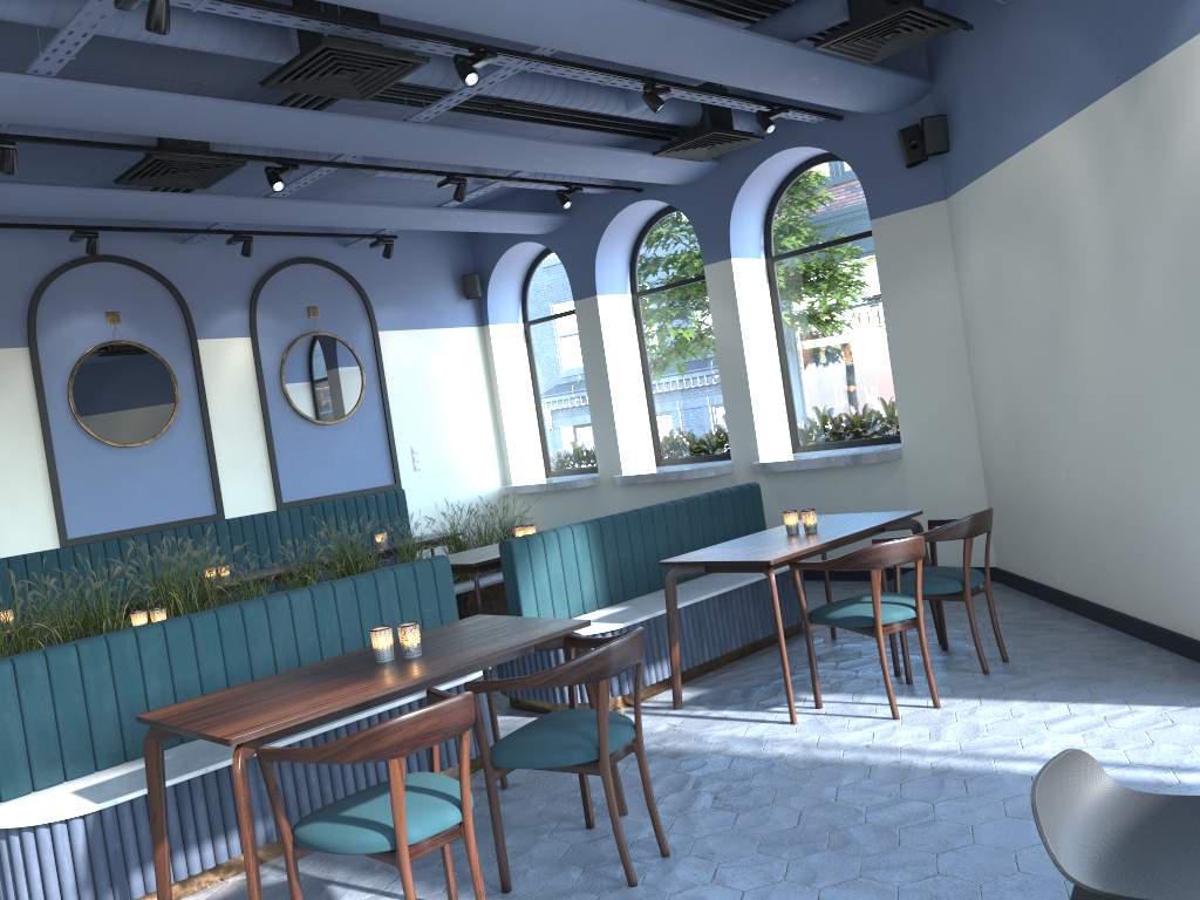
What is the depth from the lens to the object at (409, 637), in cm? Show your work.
Edge pixels: (407, 622), (414, 658)
Actual span parallel to the image plane ≈ 13.0 cm
Span in pixels = √((414 - 407)² + (658 - 622)²) = 37 px
Focal length ≈ 1040 px
Distance from the camera = focal length · actual span / span in pixels = 1040 · 13.0 / 37 = 365.4 cm
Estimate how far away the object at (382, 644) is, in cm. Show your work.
Edge pixels: (380, 626), (386, 662)
Actual span parallel to the image plane ≈ 13.3 cm
Span in pixels = √((386 - 380)² + (662 - 626)²) = 36 px
Distance from the camera = focal length · actual span / span in pixels = 1040 · 13.3 / 36 = 384.2 cm
